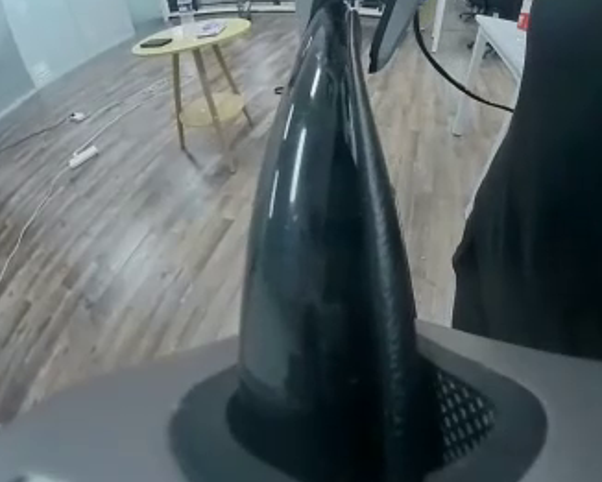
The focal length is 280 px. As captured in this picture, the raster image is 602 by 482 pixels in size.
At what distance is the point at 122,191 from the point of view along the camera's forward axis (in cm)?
147.1

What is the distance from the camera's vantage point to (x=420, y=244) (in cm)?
109.2

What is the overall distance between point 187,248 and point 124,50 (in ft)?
13.54

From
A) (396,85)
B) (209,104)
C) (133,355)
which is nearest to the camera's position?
(133,355)

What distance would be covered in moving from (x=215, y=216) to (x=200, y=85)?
1585 millimetres

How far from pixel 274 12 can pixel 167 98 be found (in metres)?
3.21

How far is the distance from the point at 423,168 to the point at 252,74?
179.2 centimetres

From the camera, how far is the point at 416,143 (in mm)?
1465

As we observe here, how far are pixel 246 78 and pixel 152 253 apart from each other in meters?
1.76

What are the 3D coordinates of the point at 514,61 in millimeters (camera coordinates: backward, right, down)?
(-574, 637, -525)

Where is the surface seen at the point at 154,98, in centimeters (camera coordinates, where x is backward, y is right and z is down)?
(-212.3, -131.0, -115.9)

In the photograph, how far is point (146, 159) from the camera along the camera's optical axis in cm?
161.7

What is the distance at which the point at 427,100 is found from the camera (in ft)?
5.69

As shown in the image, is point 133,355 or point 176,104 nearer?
point 133,355

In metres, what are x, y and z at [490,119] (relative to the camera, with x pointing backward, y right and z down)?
(-1.526, 1.307, -0.816)

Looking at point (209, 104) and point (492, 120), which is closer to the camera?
point (209, 104)

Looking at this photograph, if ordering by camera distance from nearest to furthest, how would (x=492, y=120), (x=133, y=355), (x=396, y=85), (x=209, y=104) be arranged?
1. (x=133, y=355)
2. (x=209, y=104)
3. (x=492, y=120)
4. (x=396, y=85)

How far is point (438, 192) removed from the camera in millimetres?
1232

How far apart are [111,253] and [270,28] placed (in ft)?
11.61

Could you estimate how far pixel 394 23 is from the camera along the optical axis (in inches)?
6.43

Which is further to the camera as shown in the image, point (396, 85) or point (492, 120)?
point (396, 85)

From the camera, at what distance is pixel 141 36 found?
3779mm

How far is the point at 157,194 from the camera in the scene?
1.42m
